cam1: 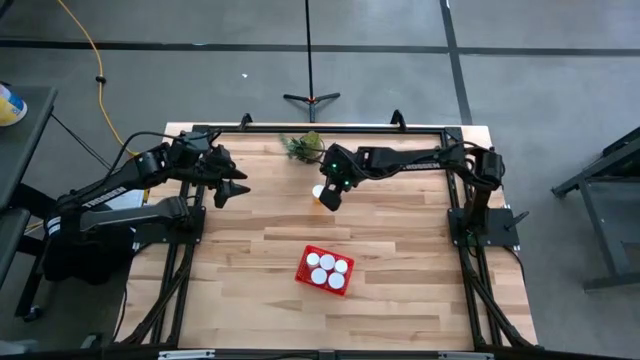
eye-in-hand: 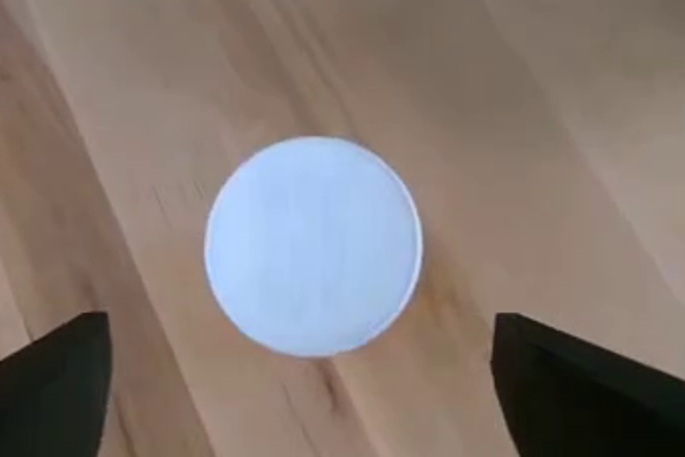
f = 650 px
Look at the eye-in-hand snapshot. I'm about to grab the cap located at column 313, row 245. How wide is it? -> 4.4 cm
